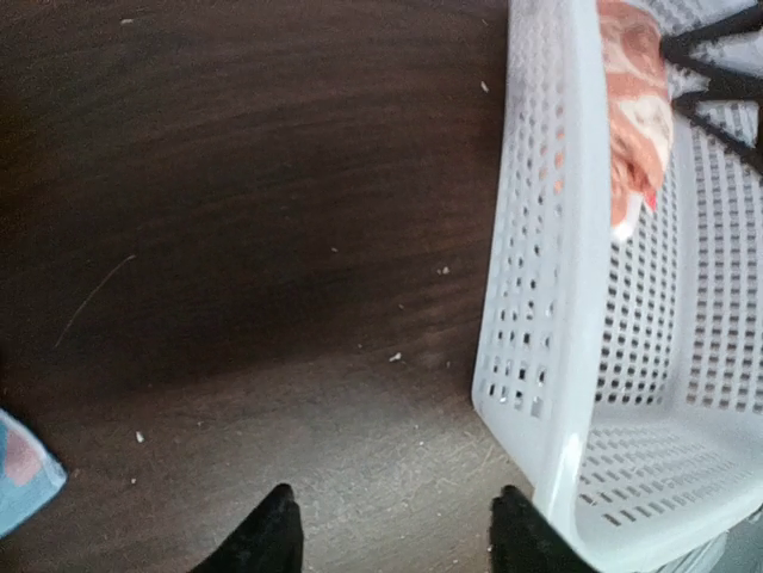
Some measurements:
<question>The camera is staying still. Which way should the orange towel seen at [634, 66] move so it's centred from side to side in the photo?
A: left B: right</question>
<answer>A</answer>
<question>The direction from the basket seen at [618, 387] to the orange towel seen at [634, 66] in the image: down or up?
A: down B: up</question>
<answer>B</answer>
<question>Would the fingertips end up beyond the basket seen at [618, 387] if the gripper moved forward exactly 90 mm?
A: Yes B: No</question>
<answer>B</answer>
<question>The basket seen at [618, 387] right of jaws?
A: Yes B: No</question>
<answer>A</answer>
